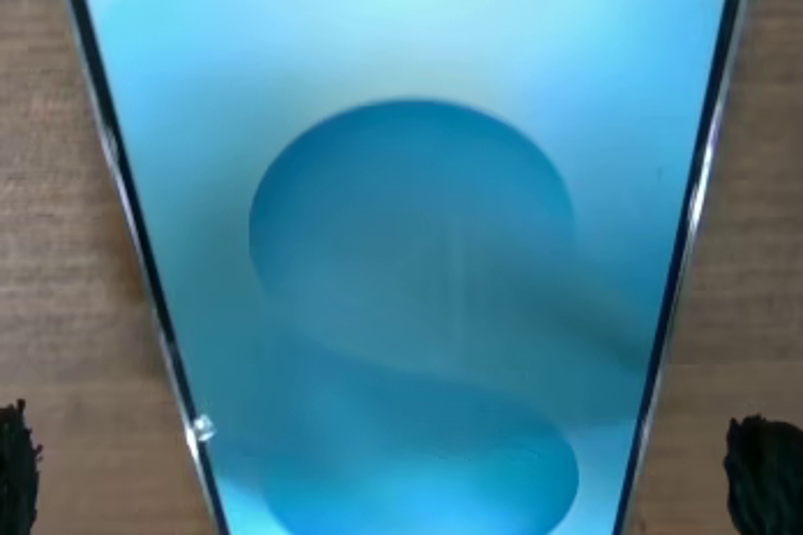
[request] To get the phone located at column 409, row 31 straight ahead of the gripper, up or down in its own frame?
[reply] up
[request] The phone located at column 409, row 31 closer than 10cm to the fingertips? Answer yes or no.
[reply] yes
